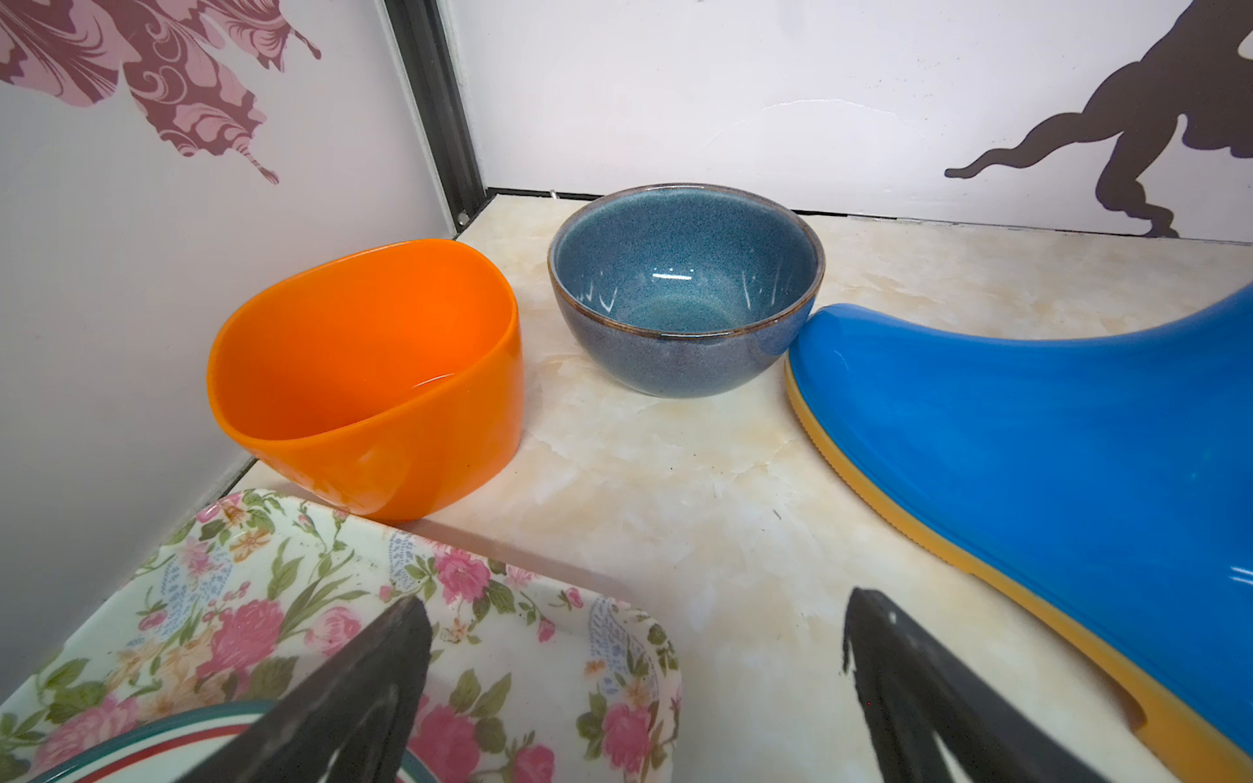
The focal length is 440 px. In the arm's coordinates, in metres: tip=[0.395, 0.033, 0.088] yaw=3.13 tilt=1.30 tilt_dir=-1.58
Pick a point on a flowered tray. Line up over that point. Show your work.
Flowered tray: at (271, 610)
Where the gripper would land: (635, 715)
Gap right in the picture ≈ -0.143 m
Gap up in the picture ≈ 0.033 m
Picture right, in the arm's axes = (cos(yaw), sin(yaw)) = (cos(3.13), sin(3.13)) = (-1.000, 0.012)
Picture up, in the arm's axes = (-sin(yaw), cos(yaw)) = (-0.012, -1.000)
Move = gap right × picture right + gap up × picture up = -0.143 × (-1.000, 0.012) + 0.033 × (-0.012, -1.000) = (0.143, -0.035) m
New position = tip + move = (0.395, 0.033) + (0.143, -0.035) = (0.538, -0.002) m
Length of the move = √(0.143² + (-0.035)²) = 0.147 m
Lined up before moving (within 0.02 m)? 0.147 ≥ 0.02, so no
